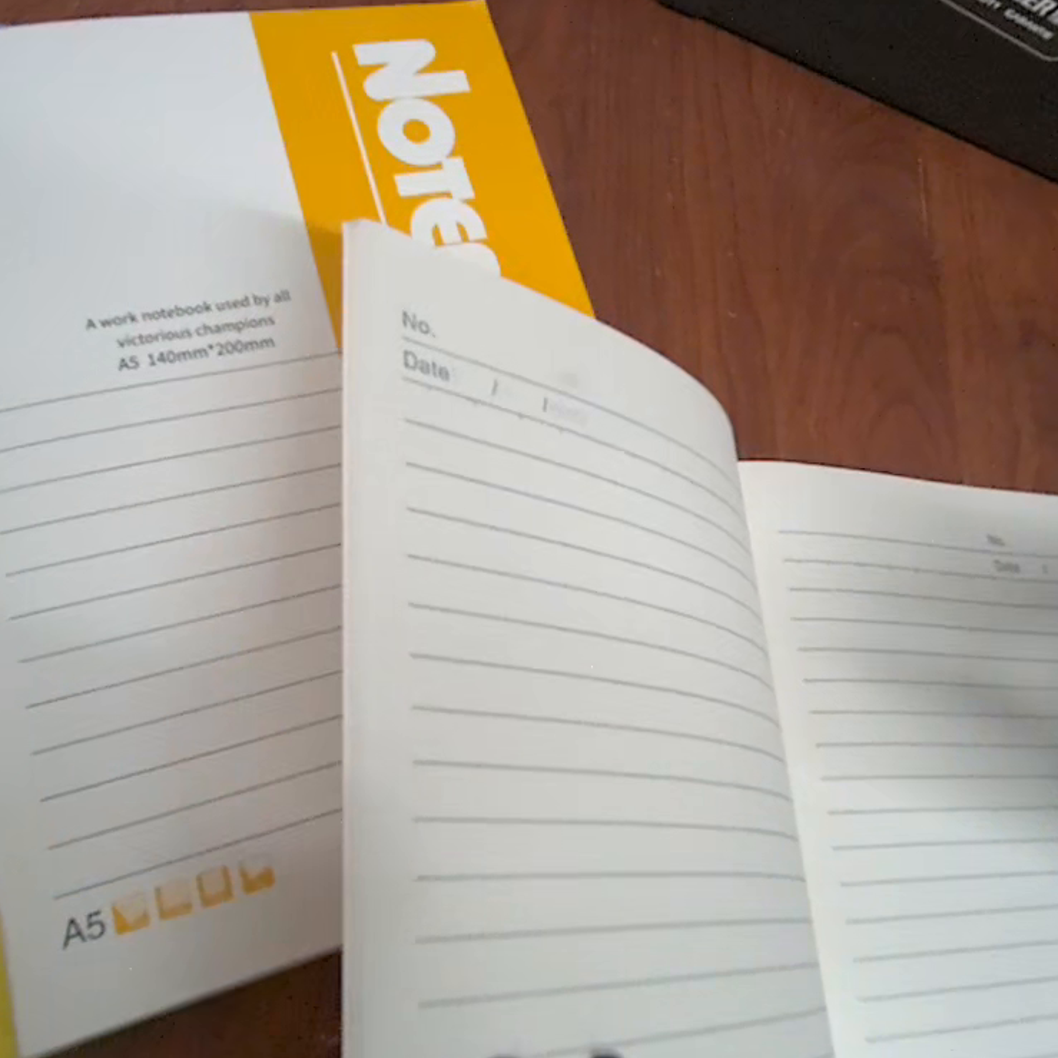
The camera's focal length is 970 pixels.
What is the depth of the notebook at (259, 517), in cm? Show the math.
Physical span ≈ 22.9 cm
Opposite edges: (197, 15), (314, 956)
Span in the image = √((314 - 197)² + (956 - 15)²) = 948 px
Depth = focal length · physical span / span in the image = 970 · 22.9 / 948 = 23.4 cm
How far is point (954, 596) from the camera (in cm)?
28.5
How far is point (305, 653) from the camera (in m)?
0.21
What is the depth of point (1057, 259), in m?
0.37
